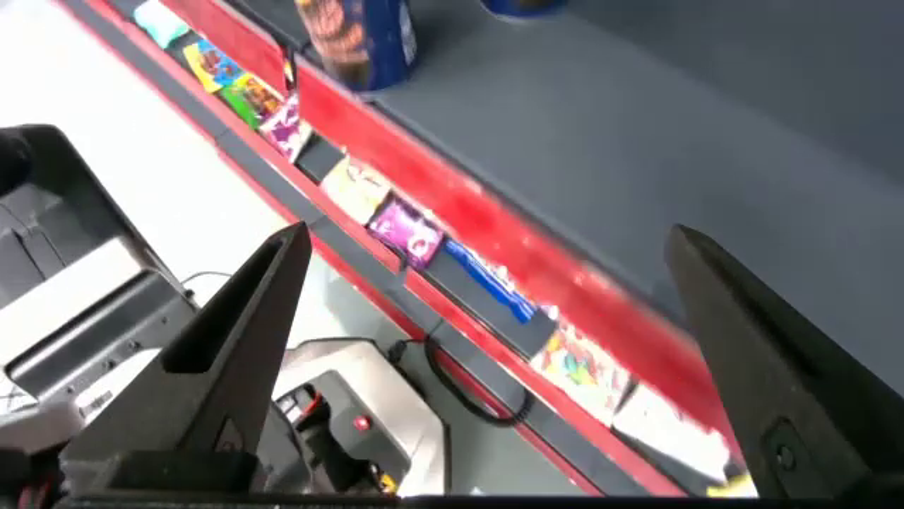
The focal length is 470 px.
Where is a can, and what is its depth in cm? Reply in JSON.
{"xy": [359, 28], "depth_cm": 24.8}
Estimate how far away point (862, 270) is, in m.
0.230
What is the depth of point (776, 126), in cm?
26.6
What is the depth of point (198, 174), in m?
1.413
